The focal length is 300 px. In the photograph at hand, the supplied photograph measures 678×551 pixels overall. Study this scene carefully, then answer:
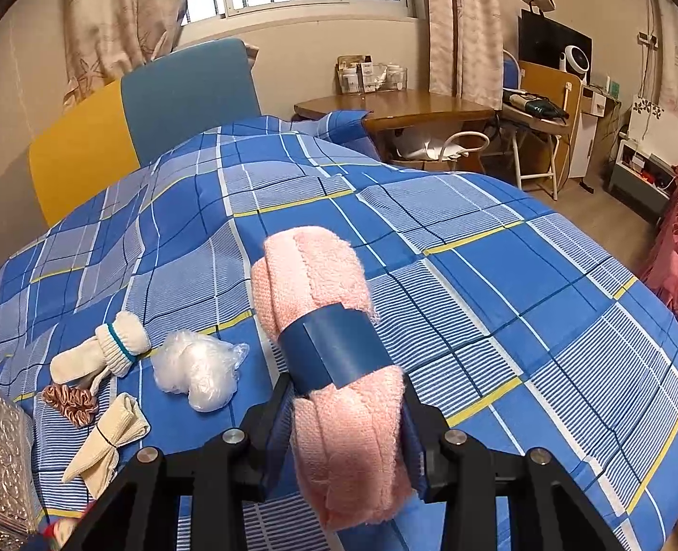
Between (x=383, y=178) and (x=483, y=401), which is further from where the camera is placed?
(x=383, y=178)

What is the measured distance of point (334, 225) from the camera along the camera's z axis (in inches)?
13.66

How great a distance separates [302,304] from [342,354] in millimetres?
24

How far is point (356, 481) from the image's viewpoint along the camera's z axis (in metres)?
0.078

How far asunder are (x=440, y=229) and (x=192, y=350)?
0.933ft

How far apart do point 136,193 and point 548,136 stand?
1.843 metres

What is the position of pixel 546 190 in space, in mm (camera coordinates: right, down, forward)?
(1212, -530, 1371)

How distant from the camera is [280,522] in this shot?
13.2 cm

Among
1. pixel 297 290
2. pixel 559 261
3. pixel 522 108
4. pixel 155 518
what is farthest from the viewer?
pixel 522 108

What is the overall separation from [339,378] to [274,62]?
1208 mm

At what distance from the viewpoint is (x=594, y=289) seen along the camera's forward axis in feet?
0.773

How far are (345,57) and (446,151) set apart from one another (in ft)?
2.057

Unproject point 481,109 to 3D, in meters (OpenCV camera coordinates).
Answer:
(0.459, -0.554, 0.771)

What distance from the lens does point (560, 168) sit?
129.0 centimetres

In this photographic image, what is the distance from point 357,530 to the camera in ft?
0.410

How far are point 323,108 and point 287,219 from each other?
694 mm

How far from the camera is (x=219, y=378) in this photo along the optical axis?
186 millimetres

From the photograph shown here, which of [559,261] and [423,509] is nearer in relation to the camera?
[423,509]

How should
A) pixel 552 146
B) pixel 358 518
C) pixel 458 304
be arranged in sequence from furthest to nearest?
pixel 552 146 > pixel 458 304 > pixel 358 518

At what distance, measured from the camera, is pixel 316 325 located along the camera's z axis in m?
0.104

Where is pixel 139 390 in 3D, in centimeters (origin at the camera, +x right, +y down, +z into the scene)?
(-18.8, 10.3, 21.3)

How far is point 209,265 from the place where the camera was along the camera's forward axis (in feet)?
1.079

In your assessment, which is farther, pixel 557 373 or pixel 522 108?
pixel 522 108
